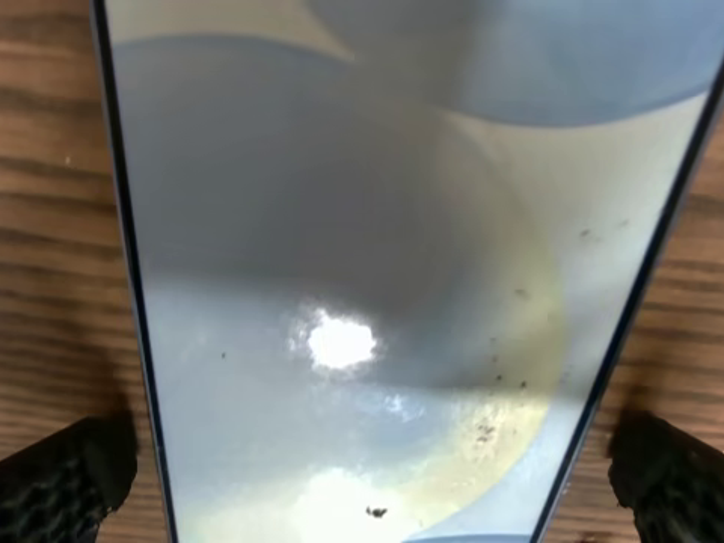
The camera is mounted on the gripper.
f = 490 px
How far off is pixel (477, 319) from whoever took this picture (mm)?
Roughly 80 mm from the viewpoint.
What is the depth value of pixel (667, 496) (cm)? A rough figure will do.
Depth: 8 cm.
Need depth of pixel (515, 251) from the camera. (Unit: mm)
Somewhere near 74 mm.
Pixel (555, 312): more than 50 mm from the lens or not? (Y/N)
Y
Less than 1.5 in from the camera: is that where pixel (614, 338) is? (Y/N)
N
